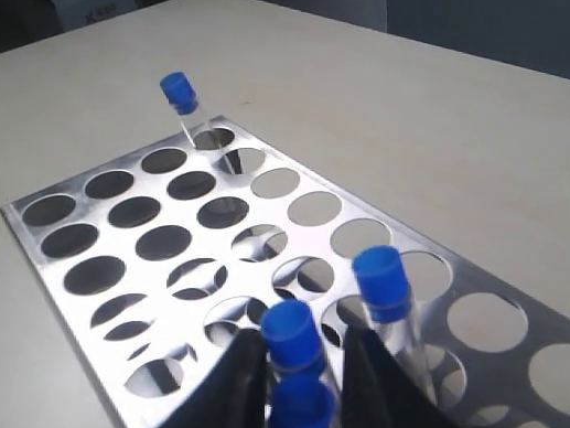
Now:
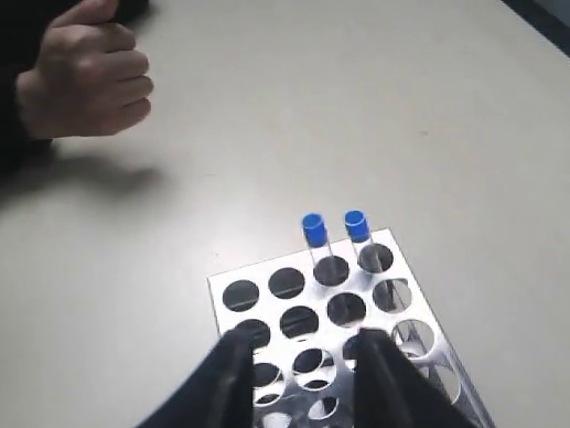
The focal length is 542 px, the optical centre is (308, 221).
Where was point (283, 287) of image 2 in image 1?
[107, 191]
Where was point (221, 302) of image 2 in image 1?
[23, 224]
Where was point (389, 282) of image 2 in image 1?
[232, 152]
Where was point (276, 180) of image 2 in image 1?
hidden
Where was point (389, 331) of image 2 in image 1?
[247, 187]
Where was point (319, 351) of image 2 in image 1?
[167, 230]
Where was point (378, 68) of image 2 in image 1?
[185, 70]
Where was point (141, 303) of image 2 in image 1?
out of view
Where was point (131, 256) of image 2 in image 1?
out of view
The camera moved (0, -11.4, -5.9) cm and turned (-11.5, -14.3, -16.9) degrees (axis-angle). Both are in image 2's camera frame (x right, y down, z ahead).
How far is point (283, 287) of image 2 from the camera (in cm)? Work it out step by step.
Same point in image 1: (107, 191)
Lens distortion: small
Without the rotation = (107, 191) rotated by (11.5, 14.3, 16.9) degrees = (277, 47)
Parallax in y = 47 - 287 = -240 px
Pixels from centre = 47 - 221 = -174 px
Depth = (focal length * move down - pixels from centre * move ahead) / parallax = (542 * (-11.4) - (-174) * (-5.9)) / (-240) = (-6178.8 - 1026.6) / (-240) = -7205.4 / (-240) = 30.0 cm
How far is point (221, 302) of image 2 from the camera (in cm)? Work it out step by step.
Same point in image 1: (23, 224)
Lens distortion: small
Without the rotation = (23, 224) rotated by (11.5, 14.3, 16.9) degrees = (197, 60)
Parallax in y = 60 - 302 = -242 px
Pixels from centre = 60 - 221 = -161 px
Depth = (focal length * move down - pixels from centre * move ahead) / parallax = (542 * (-11.4) - (-161) * (-5.9)) / (-242) = (-6178.8 - 949.9) / (-242) = -7128.7 / (-242) = 29.5 cm
